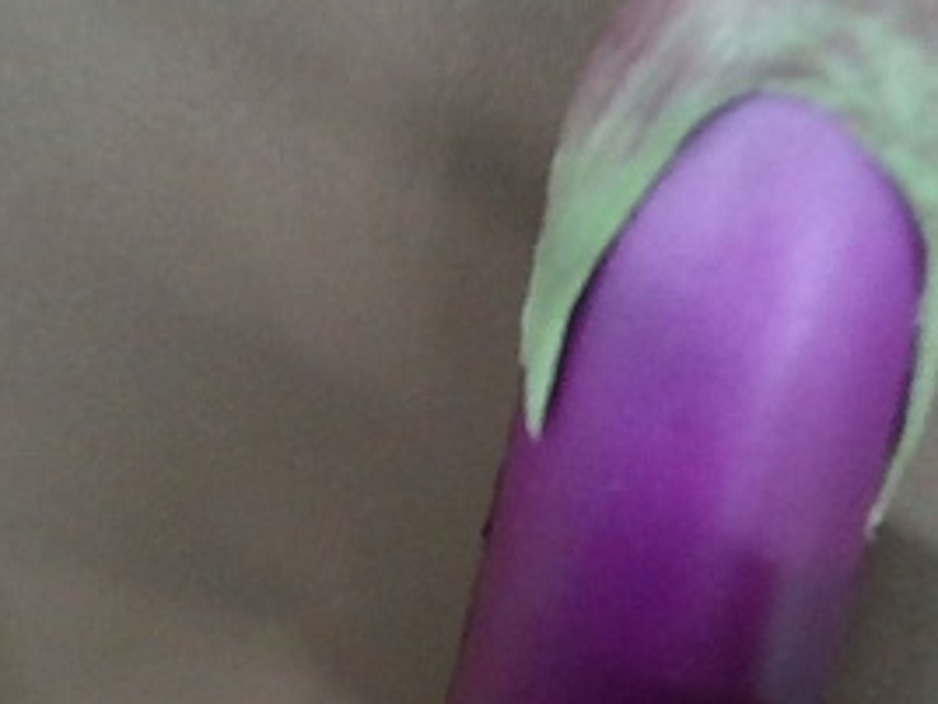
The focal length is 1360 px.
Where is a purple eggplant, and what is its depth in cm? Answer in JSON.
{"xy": [761, 197], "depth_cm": 10.4}
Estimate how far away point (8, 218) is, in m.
0.152
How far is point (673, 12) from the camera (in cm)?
10.8
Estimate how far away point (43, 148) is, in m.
0.148
